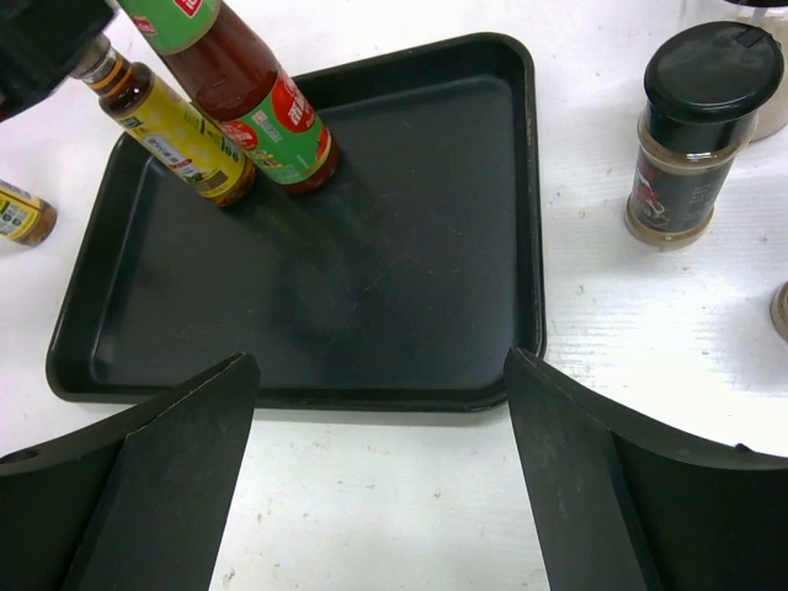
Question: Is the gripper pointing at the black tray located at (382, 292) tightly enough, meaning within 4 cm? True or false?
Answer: false

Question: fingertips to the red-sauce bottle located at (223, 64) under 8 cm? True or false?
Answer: false

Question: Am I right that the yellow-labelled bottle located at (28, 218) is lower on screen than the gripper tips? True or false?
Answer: false

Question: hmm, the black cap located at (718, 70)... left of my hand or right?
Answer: right

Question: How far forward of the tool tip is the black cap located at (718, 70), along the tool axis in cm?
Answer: 8.0

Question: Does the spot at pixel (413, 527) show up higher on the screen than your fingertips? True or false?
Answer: false

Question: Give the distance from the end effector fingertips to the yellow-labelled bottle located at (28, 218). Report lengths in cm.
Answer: 42.0

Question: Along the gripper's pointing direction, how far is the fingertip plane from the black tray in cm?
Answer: 11.2

